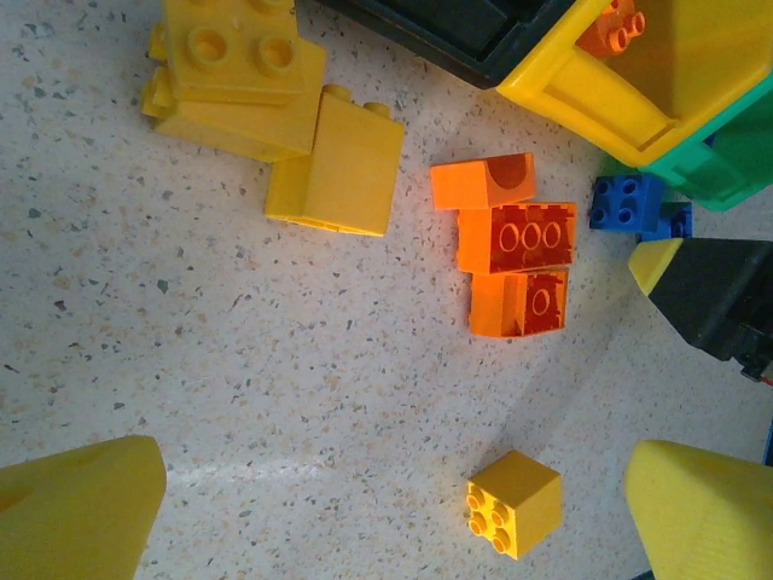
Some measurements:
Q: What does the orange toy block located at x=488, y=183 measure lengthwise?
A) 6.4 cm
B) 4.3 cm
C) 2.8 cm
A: B
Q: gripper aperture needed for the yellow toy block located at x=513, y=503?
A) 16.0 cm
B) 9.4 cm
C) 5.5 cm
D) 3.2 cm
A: C
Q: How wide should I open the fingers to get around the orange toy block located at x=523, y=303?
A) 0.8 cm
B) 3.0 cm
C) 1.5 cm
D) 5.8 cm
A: B
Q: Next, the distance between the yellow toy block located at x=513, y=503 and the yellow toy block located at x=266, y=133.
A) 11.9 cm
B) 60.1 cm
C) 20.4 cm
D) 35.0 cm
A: C
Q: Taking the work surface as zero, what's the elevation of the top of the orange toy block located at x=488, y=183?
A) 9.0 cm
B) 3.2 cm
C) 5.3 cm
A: B
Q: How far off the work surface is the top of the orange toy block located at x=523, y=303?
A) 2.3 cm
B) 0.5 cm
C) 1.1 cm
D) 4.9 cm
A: A
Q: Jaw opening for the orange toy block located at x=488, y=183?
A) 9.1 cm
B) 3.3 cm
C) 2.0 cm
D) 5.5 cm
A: C
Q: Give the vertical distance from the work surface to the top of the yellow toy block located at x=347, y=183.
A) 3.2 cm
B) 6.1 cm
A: A
